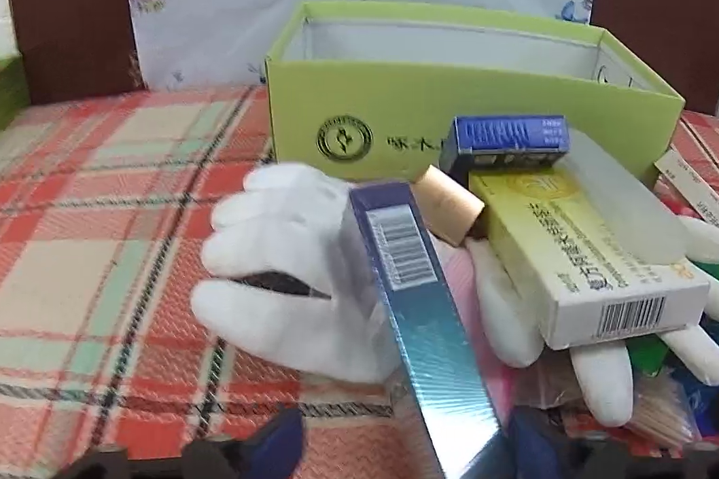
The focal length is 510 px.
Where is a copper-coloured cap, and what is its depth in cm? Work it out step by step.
Pixel: (448, 203)
Edge pixels: (414, 181), (477, 234)
Span in pixels = √((477 - 414)² + (234 - 181)²) = 82 px
True span ≈ 3.6 cm
Depth = focal length × true span / span in pixels = 510 × 3.6 / 82 = 22.4 cm
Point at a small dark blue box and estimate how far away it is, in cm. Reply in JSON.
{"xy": [510, 142], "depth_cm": 22.4}
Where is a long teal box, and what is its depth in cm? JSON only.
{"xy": [435, 332], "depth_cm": 15.0}
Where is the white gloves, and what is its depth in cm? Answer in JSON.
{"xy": [304, 333], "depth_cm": 17.9}
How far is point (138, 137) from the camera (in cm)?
37.8
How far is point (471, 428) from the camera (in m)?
0.140
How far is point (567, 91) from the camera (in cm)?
29.7
